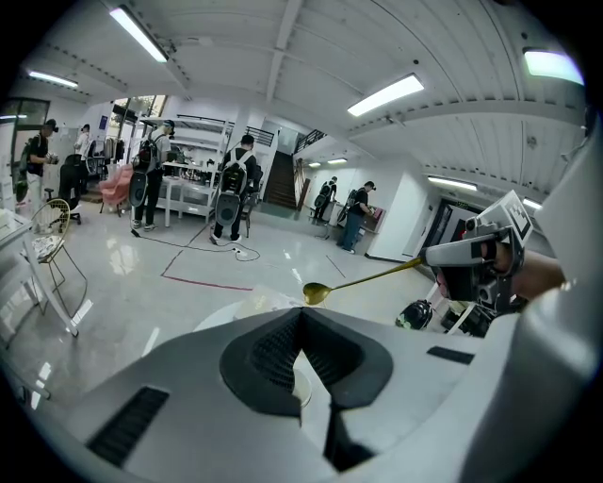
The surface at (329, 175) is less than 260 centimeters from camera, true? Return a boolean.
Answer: False
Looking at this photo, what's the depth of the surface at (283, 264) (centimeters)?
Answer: 204.3 centimeters.
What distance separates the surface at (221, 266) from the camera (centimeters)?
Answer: 155.9 centimeters.
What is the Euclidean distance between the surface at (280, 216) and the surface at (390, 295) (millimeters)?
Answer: 3017 millimeters.
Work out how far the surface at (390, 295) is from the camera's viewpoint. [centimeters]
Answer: 204.6 centimeters.
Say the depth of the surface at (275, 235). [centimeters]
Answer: 302.1 centimeters.
